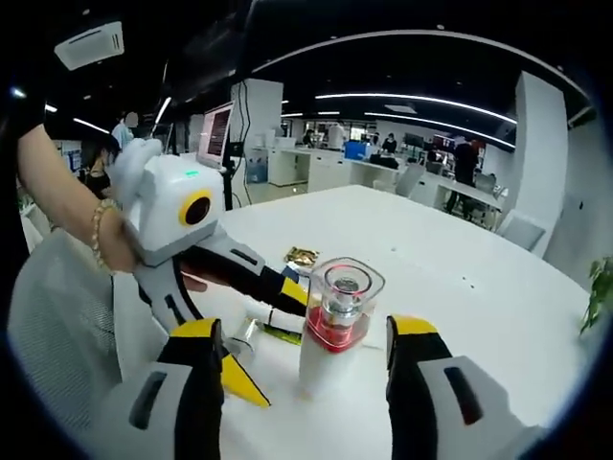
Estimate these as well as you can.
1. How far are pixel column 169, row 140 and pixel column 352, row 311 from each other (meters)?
The real-world distance between pixel column 169, row 140 and pixel column 352, row 311 is approximately 1.519 meters.
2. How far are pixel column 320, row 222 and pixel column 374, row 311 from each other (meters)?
The real-world distance between pixel column 320, row 222 and pixel column 374, row 311 is approximately 0.354 meters.
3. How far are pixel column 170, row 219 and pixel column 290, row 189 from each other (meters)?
The real-world distance between pixel column 170, row 219 and pixel column 290, row 189 is approximately 3.666 meters.
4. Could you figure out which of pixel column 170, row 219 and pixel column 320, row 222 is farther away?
Seen from the camera, of pixel column 170, row 219 and pixel column 320, row 222 the further one is pixel column 320, row 222.
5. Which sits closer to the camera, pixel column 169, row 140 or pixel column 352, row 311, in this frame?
In the comparison between pixel column 169, row 140 and pixel column 352, row 311, the closer to the camera is pixel column 352, row 311.
